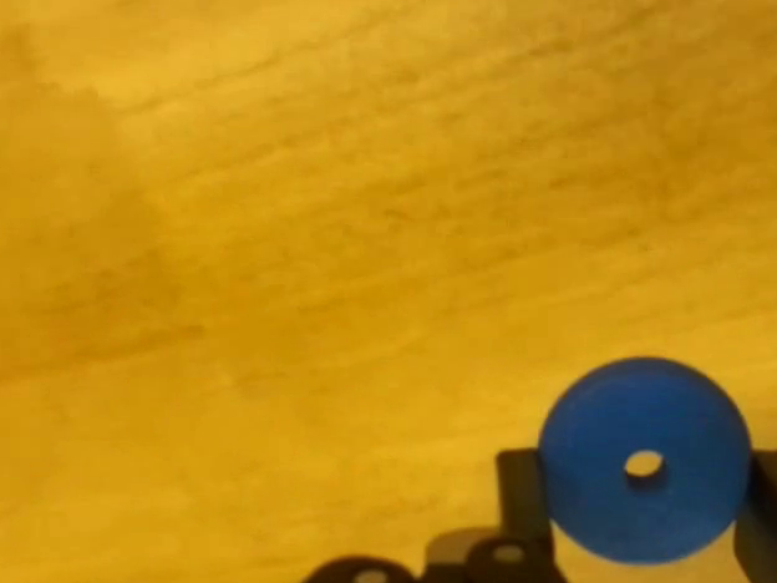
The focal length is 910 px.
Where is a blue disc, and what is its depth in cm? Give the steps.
Pixel: (645, 405)
Opposite edges: (629, 358), (664, 562)
Size in pixels = sqrt((664 - 629)^2 + (562 - 358)^2) = 207 px
Physical size: about 3.7 cm
Distance = focal length * physical size / size in pixels = 910 * 3.7 / 207 = 16.3 cm
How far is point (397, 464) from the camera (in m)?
0.278
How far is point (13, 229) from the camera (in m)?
0.285
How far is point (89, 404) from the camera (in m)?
0.300
